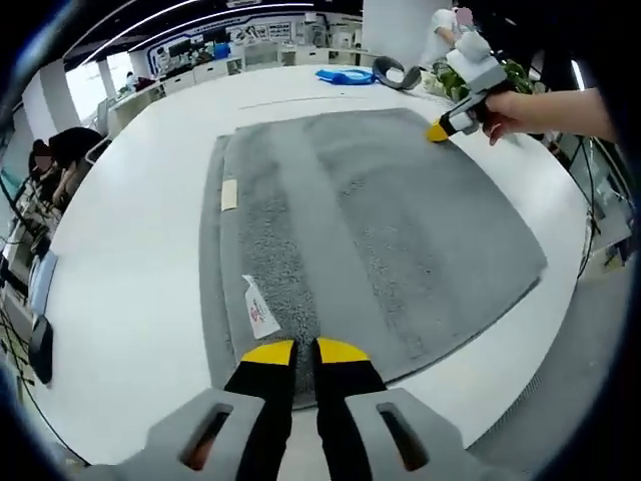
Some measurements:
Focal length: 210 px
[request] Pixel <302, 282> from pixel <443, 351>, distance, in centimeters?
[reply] 10.6 cm
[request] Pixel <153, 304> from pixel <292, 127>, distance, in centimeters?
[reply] 25.7 cm
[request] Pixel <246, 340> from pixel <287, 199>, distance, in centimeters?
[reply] 11.3 cm
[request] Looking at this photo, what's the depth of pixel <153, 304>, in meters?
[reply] 0.132 m
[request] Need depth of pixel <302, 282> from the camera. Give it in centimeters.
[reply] 13.3 cm
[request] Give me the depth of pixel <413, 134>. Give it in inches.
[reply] 10.2 in
